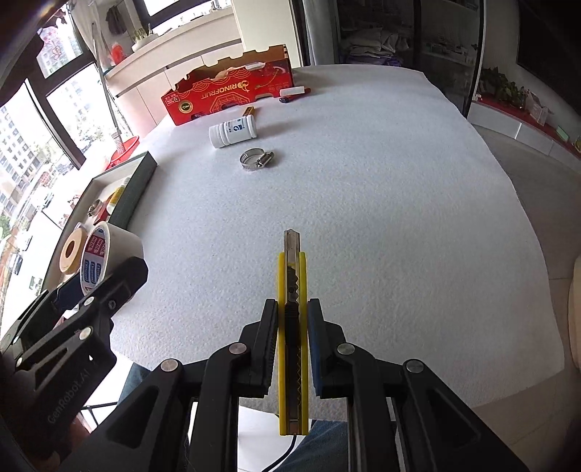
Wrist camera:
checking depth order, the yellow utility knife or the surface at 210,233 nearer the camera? The yellow utility knife
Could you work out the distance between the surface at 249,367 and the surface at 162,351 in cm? Roughly 15.7 cm
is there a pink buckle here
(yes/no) No
